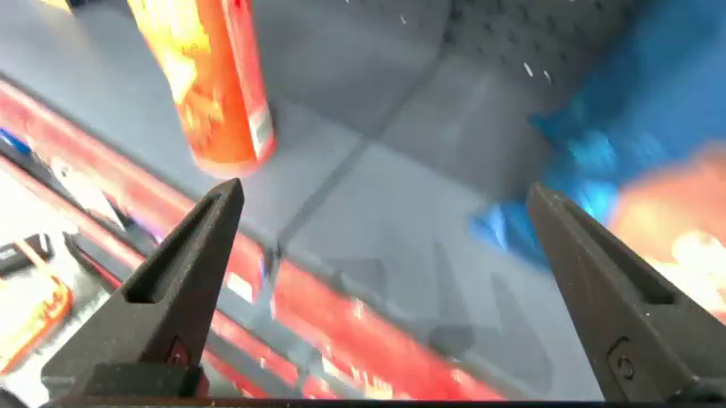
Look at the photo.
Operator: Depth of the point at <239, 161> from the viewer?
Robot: About 27.7 centimeters.
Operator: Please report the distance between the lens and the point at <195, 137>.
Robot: Approximately 26.2 centimeters.
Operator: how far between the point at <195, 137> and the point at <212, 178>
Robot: approx 3.1 centimeters
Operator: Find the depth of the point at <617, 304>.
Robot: Its depth is about 7.7 centimeters.
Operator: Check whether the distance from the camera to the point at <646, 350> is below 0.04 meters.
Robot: No.
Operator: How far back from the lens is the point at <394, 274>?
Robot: Approximately 23.7 centimeters.
